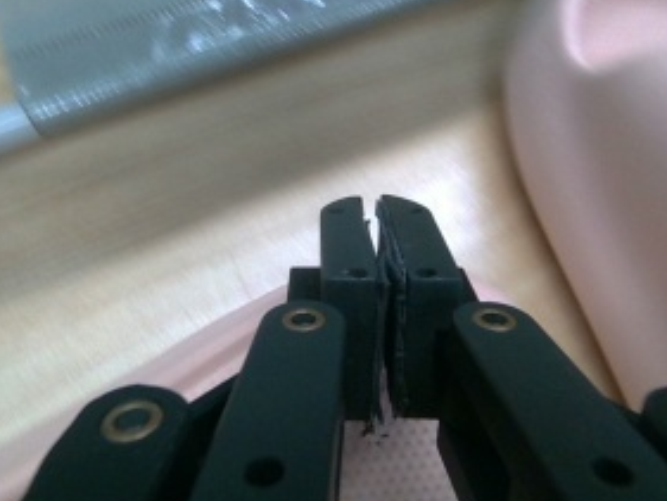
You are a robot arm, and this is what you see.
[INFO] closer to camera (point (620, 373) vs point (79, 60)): Point (620, 373)
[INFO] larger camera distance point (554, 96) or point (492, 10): Point (492, 10)
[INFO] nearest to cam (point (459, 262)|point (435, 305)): Point (435, 305)
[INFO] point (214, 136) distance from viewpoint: 0.153 metres
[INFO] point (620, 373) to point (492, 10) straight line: 0.126 metres
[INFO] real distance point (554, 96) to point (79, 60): 0.137 metres
